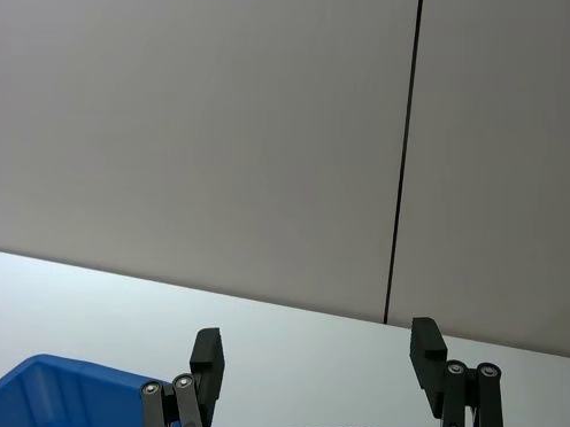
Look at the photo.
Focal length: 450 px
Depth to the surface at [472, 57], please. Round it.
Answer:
Estimated at 43 centimeters.
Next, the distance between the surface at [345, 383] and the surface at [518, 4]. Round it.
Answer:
Looks like 41 centimeters.
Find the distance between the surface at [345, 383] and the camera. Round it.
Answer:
That's 47 centimeters.
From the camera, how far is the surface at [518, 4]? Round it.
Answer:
About 40 centimeters from the camera.
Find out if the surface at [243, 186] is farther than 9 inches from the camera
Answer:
Yes.
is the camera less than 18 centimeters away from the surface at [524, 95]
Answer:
No.
